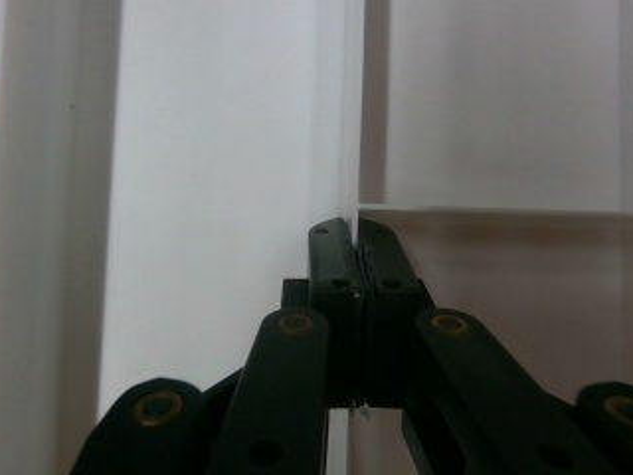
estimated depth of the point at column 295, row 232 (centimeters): 18.4
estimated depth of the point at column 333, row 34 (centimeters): 18.7
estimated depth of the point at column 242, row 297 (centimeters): 18.5
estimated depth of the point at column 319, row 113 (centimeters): 18.6
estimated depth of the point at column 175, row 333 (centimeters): 18.7
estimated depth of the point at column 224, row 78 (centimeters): 18.8
